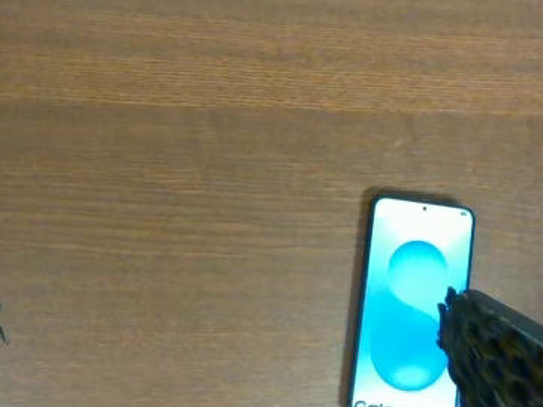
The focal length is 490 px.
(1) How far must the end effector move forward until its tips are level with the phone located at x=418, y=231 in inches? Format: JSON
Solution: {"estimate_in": 8.3}
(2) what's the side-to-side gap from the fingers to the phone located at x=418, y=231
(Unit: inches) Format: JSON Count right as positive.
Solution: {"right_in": 5.3}
